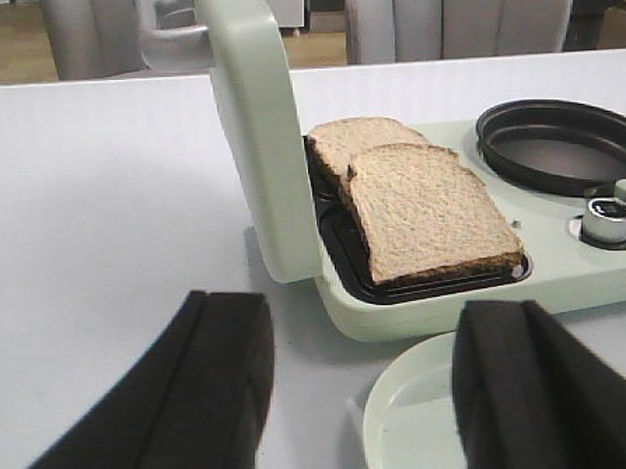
Query: Please report the distance between the lens and the spot at [370, 35]. (Unit: inches) A rough figure will do.
Result: About 53 inches.
Query: Quick one: depth of the spot at [181, 230], in inches? A rough figure will do.
Result: Roughly 24 inches.
Query: How far is the spot at [356, 216] from where the picture was taken, in inches? A rough figure will do.
Result: 20 inches.
Query: Which is at a greater distance from the camera, the spot at [563, 434] or the spot at [290, 272]?
Result: The spot at [290, 272] is farther.
Query: Tell me the distance between the camera and the spot at [502, 438]. (Unit: inches) A rough figure will do.
Result: Estimated at 3 inches.
